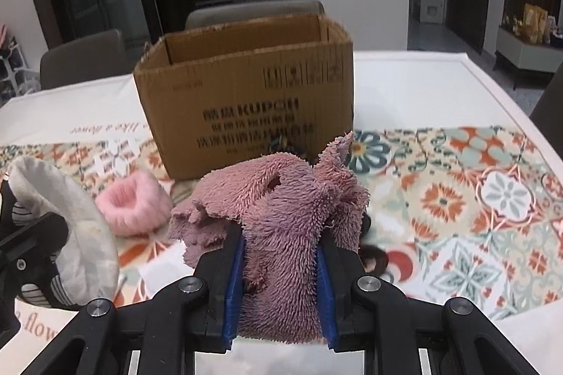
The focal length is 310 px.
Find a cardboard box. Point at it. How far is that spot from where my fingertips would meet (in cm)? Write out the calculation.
Where the fingertips would meet: at (280, 229), depth ≈ 12.9 cm
Cardboard box: at (221, 89), depth ≈ 30.8 cm
Forward = object depth − fingertip depth = 30.8 − 12.9 = 17.9 cm
Right of the fingertips ≈ -5.8 cm
Down from the fingertips ≈ -9.2 cm
Straight-line distance = √(forward² + right² + down²) = √(17.9² + (-5.8)² + (-9.2)²) = 20.9 cm
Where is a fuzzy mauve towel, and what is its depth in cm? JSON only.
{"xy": [282, 200], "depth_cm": 10.0}
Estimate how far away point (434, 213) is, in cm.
29.6
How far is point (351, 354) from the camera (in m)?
0.198
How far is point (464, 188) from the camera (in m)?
0.316
